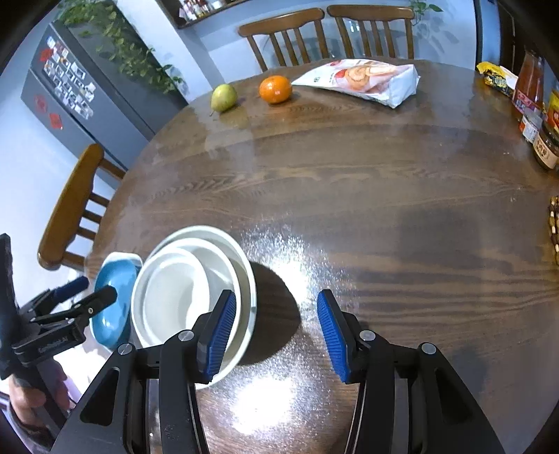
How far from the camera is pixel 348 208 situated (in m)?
0.208

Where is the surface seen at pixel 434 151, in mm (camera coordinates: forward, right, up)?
(201, 197, 110)

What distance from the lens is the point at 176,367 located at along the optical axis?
0.191 feet

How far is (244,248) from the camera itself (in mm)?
227

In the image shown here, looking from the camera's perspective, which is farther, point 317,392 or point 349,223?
point 349,223

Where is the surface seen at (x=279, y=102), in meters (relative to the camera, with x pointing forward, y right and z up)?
(0.345, 0.004, 0.255)

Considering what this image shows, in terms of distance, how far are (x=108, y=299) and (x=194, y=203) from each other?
7.10 inches

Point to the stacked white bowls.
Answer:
(196, 297)

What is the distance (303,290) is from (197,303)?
0.314 ft

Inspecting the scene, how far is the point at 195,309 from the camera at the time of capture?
0.175 meters

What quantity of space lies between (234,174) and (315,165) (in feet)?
0.373

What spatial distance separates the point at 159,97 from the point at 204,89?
0.950 feet

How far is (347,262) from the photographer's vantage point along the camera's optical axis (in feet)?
0.609

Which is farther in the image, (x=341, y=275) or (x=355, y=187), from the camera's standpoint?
(x=355, y=187)

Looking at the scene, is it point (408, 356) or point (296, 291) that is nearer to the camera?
point (408, 356)

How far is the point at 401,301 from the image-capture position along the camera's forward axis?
154mm

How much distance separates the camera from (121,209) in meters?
0.383

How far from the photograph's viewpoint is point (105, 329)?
0.777ft
